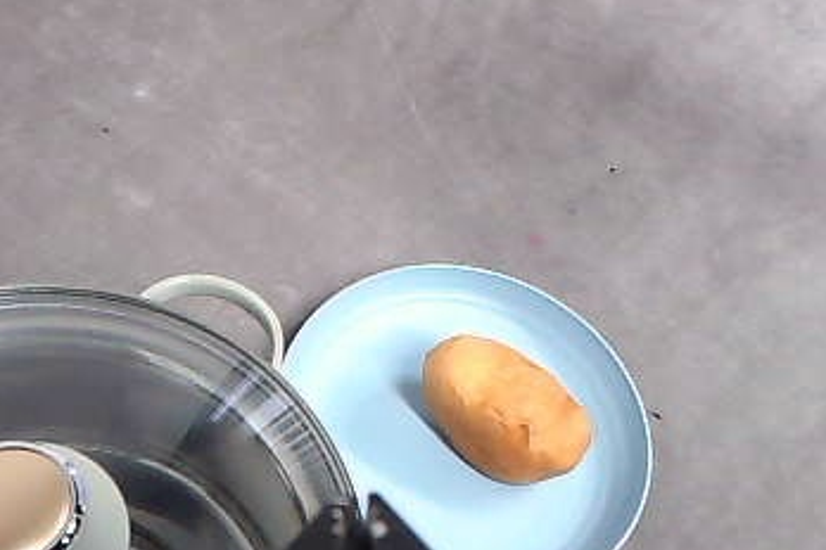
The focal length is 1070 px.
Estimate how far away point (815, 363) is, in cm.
64.5
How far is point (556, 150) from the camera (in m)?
0.721
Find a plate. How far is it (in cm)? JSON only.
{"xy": [520, 541], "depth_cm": 55.1}
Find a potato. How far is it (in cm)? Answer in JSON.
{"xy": [506, 416], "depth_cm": 53.2}
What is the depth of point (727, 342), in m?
0.646
